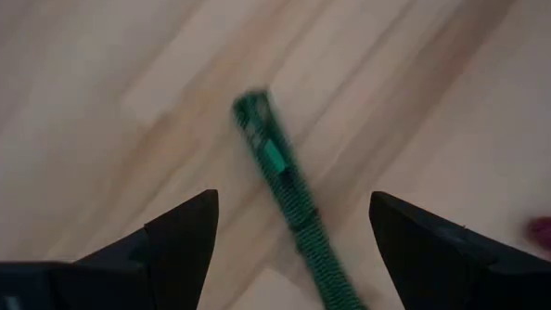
From this vantage point, how far off is pixel (283, 212) (cm)? Number only.
Answer:
15.0
From this vantage point, how far off is pixel (218, 79) (cm)? Number only.
Answer:
15.7
From this vantage point, how far off is pixel (528, 177) (cm)? Number only.
Answer:
17.9
From this vantage point, how far off is pixel (239, 199) (cm)? Number only.
Answer:
15.7
From this vantage point, how far off is pixel (172, 6) (cm)? Number only.
Answer:
15.4
From this vantage point, how far off is pixel (357, 95) (cm)? Number only.
Answer:
16.6
In this picture, how far from the camera is pixel (456, 45) (cm)? Number only.
Answer:
17.4
